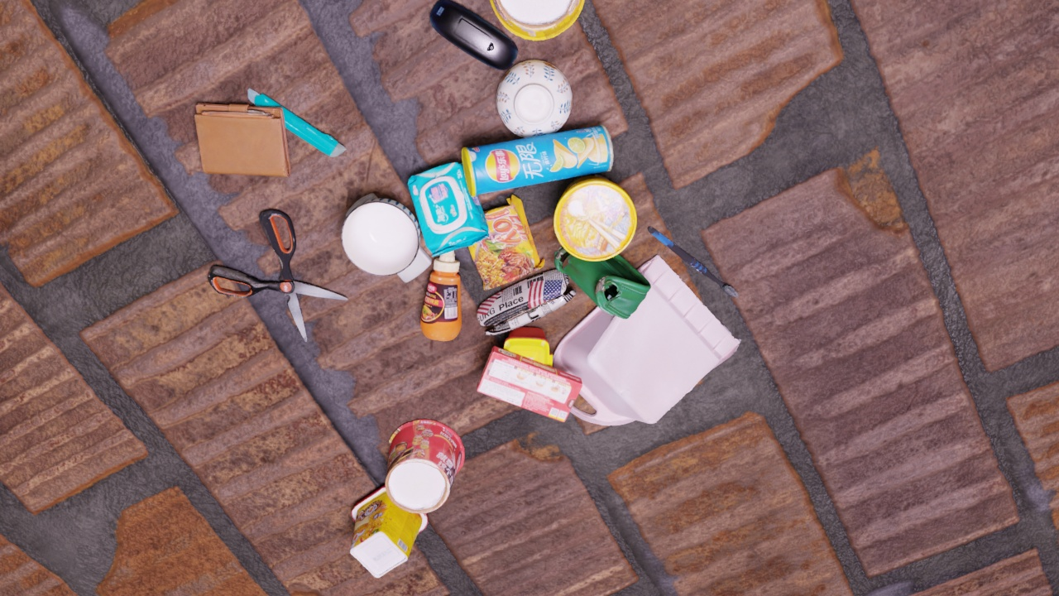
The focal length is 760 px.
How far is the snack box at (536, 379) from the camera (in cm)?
119.8
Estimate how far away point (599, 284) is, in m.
1.119
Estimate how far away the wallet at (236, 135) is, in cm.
114.1
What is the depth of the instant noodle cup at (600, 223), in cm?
113.1
